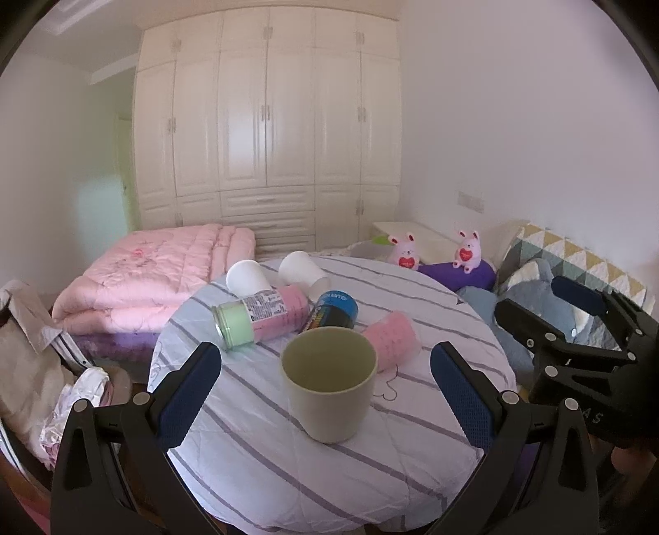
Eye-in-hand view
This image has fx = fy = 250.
Query: Give me the depth of the pink cup located at (x=391, y=338). (Unit: centimetres) Number only.
Result: 28.6
Query: Say the depth of the folded pink quilt located at (x=144, y=280). (Unit: centimetres) Number only.
Result: 80.5
Query: camera to the round striped table located at (x=330, y=473) distance pls
(Unit: centimetres) Number only.
Result: 17.5
